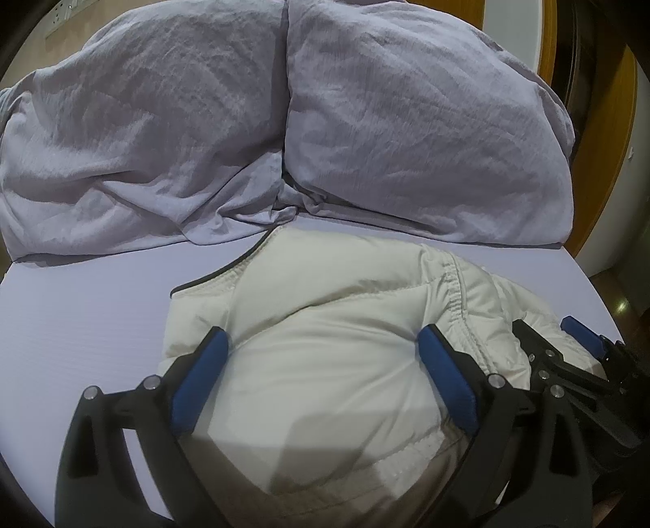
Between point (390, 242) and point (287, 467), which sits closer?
point (287, 467)

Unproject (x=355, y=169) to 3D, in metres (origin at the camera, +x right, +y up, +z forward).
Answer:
(0.033, 0.105, 0.255)

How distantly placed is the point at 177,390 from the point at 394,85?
0.928ft

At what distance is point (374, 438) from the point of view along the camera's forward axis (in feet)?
0.254

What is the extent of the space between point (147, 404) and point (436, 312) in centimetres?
12.9

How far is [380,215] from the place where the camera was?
0.298 m

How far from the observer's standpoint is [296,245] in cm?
12.5

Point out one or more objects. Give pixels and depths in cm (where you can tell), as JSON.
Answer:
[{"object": "pale lilac bed sheet", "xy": [89, 317]}, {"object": "white padded jacket", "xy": [325, 358], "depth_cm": 9.5}]

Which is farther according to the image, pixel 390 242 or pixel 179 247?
pixel 179 247

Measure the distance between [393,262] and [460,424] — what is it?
0.081 m

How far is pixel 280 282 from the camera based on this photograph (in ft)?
0.377

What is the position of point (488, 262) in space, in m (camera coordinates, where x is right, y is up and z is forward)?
(0.216, 0.004, 0.277)

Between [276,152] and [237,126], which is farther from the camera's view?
[276,152]

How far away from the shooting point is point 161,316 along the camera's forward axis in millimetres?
169

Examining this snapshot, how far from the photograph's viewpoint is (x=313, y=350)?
96mm

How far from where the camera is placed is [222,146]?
0.238 metres

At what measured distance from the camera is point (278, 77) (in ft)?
0.768

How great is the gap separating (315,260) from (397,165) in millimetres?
185
